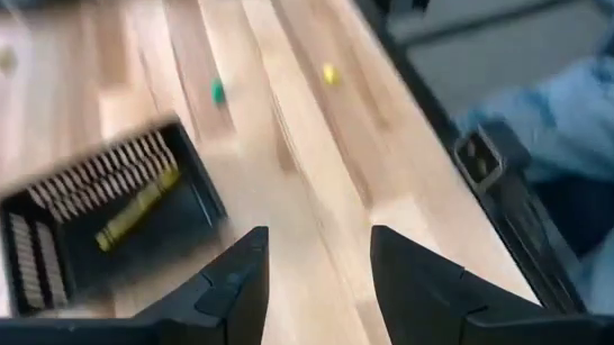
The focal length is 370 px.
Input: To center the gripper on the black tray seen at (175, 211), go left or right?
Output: left
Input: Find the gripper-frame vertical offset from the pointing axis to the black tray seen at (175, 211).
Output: 81 mm down
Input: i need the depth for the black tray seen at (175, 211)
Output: approx. 325 mm
